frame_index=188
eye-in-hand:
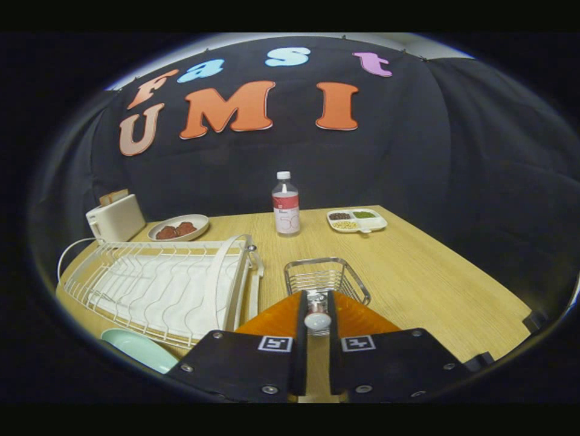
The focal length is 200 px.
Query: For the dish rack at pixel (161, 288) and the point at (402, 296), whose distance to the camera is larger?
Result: For the dish rack at pixel (161, 288) versus the point at (402, 296), the deeper object is the dish rack at pixel (161, 288).
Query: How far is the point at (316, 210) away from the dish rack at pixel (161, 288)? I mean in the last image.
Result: A straight line from the point at (316, 210) to the dish rack at pixel (161, 288) would be 55.2 cm long.
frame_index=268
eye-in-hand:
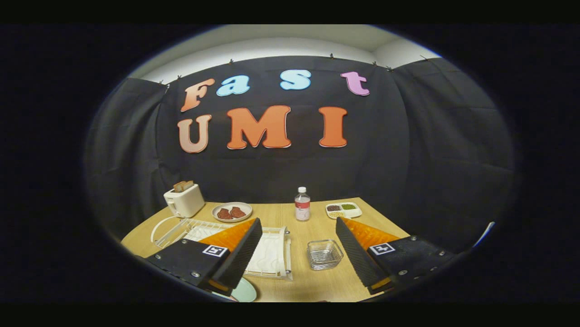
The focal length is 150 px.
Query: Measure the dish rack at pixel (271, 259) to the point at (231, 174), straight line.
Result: As the crow flies, the dish rack at pixel (271, 259) to the point at (231, 174) is 56.5 cm.
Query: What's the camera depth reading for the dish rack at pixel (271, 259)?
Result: In camera coordinates, the dish rack at pixel (271, 259) has a depth of 35.4 cm.
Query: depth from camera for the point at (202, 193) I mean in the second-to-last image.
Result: Along the camera's viewing axis, the point at (202, 193) is 65.3 cm out.
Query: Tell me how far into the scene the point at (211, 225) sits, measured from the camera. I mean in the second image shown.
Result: The camera sees the point at (211, 225) at a depth of 51.3 cm.
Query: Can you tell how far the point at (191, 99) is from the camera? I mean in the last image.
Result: By my estimate, the point at (191, 99) is 66.6 cm from the camera.
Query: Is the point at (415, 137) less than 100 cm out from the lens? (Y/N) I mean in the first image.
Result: Y.
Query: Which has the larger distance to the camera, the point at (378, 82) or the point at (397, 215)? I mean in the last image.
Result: From the camera's viewpoint, the farther of the point at (378, 82) and the point at (397, 215) is the point at (397, 215).
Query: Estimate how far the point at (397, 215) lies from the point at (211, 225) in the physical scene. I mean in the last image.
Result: The estimated distance from the point at (397, 215) to the point at (211, 225) is 111.2 cm.
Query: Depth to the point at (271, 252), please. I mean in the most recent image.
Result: Seen from the camera, the point at (271, 252) lies at a depth of 38.4 cm.
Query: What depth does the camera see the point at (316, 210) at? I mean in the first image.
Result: The camera is separated from the point at (316, 210) by 68.9 cm.
